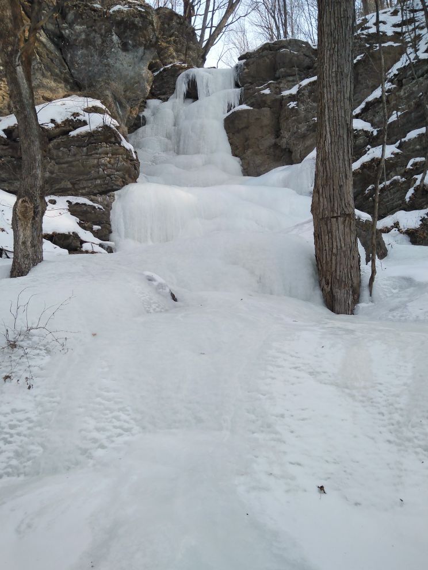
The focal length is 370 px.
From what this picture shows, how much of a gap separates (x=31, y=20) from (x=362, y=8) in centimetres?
2170

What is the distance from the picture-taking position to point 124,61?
9.86m

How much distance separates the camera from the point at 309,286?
14.1ft

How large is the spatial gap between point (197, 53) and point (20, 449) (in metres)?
18.4

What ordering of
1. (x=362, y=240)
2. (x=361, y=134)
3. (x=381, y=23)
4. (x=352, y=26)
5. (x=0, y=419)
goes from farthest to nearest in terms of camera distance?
(x=381, y=23) > (x=361, y=134) > (x=362, y=240) > (x=352, y=26) > (x=0, y=419)

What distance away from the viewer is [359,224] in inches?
205

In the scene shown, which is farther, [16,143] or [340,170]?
[16,143]

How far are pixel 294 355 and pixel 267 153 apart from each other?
11.0m

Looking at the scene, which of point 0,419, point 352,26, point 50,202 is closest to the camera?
point 0,419

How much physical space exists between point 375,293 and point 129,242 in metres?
5.09

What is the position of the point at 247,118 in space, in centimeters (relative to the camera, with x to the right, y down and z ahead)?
(109, -552, 1227)

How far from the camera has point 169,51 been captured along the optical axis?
1515 centimetres

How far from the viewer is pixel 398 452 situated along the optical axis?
1.79 m

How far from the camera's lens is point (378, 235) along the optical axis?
541 centimetres

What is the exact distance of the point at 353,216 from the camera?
3.96 meters

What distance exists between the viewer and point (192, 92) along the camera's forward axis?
13.5 meters

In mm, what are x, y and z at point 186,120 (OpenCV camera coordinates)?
(-949, -5702, 12898)

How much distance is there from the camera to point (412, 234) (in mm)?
6840

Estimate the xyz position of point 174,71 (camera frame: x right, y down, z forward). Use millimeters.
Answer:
(-1486, -8057, 14008)

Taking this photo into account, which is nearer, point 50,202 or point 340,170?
point 340,170

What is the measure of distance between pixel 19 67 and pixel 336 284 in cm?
395

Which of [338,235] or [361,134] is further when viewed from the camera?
[361,134]

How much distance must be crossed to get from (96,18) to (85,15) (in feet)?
0.86
